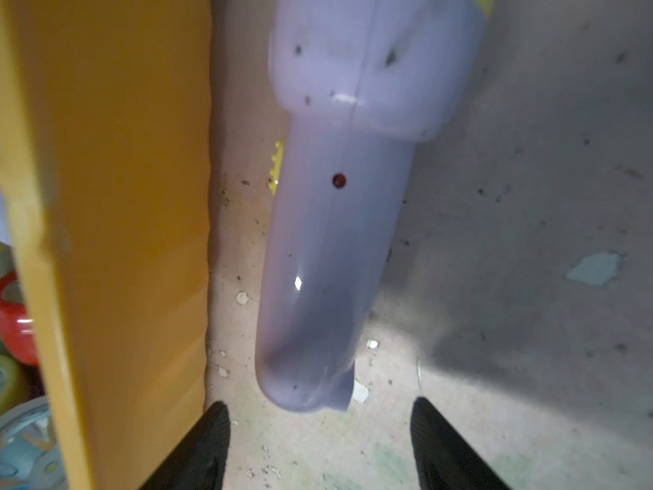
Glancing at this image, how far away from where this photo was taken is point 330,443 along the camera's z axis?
13.4 cm

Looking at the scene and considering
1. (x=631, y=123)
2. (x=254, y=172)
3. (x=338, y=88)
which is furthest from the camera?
(x=254, y=172)

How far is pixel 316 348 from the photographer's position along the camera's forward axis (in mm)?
79

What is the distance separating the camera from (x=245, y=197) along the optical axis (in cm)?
11.5

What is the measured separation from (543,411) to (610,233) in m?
0.060

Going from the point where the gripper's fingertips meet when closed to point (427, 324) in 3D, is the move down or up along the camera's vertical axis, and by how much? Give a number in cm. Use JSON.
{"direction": "up", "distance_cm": 2.6}

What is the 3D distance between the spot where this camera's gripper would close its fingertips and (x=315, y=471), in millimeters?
77

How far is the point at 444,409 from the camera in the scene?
11.0 cm

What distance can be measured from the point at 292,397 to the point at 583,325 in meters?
0.093

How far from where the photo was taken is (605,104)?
0.076 m

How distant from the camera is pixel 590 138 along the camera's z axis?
0.256 ft

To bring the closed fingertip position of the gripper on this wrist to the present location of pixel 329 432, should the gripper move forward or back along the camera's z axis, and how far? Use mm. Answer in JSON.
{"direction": "forward", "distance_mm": 39}

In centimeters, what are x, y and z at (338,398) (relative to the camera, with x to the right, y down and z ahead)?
(0.4, 4.8, 9.1)

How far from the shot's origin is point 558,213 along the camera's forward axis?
0.276ft

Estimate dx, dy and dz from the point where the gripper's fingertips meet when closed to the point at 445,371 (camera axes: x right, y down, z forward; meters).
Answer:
(0.049, -0.008, 0.013)

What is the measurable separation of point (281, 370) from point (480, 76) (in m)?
0.098

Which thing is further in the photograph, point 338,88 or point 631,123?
point 631,123

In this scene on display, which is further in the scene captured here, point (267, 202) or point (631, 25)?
point (267, 202)

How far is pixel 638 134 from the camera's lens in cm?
7.5

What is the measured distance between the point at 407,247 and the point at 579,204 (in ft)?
0.156

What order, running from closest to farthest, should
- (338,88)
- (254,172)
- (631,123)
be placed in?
(338,88) < (631,123) < (254,172)

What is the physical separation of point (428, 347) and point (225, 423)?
77 millimetres

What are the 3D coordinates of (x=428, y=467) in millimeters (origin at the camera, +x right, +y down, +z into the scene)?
(30, 61, 81)

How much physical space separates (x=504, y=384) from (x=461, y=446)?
0.133 ft

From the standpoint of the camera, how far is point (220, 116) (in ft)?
0.359

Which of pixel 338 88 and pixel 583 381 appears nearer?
pixel 338 88

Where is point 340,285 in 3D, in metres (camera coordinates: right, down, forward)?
(0.004, 0.010, 0.072)
